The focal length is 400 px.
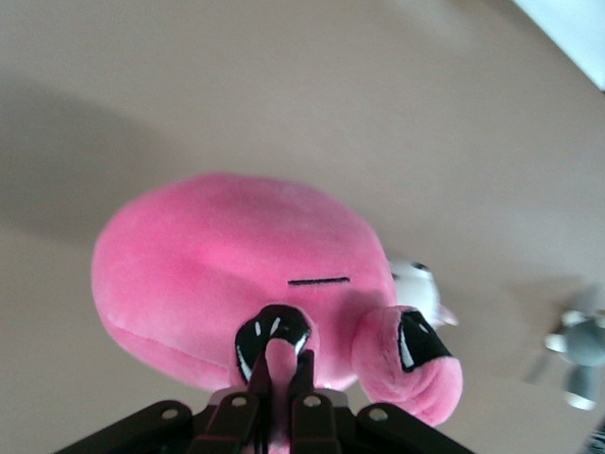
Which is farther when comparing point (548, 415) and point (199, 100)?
point (548, 415)

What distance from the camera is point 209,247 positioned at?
0.671 ft

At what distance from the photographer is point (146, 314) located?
0.630 feet

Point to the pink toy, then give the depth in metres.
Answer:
(235, 265), 0.201 metres

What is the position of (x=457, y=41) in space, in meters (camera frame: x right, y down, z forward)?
(0.224, -0.268, 0.569)

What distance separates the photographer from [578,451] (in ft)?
3.829

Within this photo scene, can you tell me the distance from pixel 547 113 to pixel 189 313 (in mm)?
721

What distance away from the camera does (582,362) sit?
85.7 cm

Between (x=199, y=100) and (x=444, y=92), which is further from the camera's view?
(x=444, y=92)

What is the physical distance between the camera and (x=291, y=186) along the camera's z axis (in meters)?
0.243

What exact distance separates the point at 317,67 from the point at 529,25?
1.173ft

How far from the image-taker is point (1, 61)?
400 mm

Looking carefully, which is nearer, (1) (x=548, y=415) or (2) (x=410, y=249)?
(2) (x=410, y=249)

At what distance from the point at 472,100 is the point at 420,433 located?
615 mm

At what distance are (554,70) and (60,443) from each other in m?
0.961

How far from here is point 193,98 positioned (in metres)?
0.472

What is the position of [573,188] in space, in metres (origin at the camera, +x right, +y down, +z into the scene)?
(0.534, -0.075, 0.763)

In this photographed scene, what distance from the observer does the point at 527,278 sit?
2.634 ft
